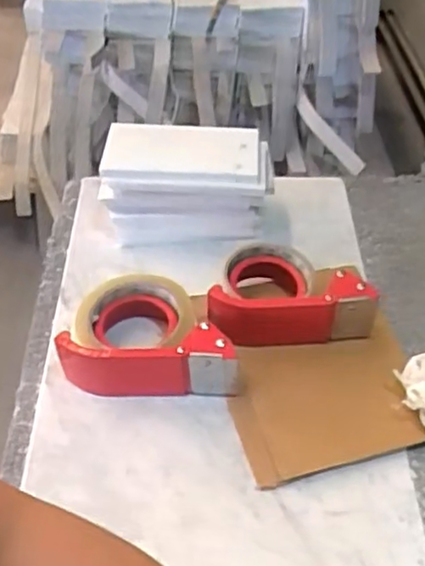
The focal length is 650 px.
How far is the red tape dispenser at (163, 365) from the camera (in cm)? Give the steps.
Endpoints: (54, 346), (234, 346)
Physical size: about 15.6 cm
Size in pixels = 234 - 54 = 180 px
Distance from the camera = focal length * physical size / size in pixels = 650 * 15.6 / 180 = 56.3 cm
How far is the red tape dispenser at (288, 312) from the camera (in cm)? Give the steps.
Endpoints: (207, 295), (378, 295)
Physical size: about 15.6 cm
Size in pixels = 378 - 207 = 171 px
Distance from the camera = focal length * physical size / size in pixels = 650 * 15.6 / 171 = 59.3 cm
